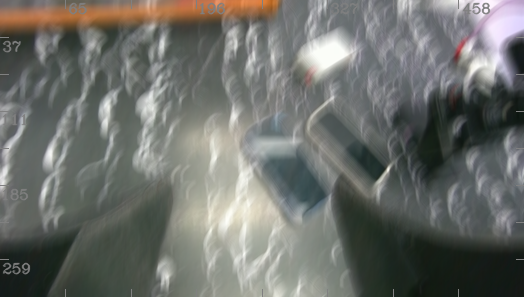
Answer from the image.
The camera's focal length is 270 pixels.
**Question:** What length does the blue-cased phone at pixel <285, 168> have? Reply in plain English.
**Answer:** About 14.7cm.

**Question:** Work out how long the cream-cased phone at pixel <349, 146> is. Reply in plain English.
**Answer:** Probably 15.0cm.

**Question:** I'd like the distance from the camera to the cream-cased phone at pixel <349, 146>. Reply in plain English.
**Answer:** 43.1cm, roughly.

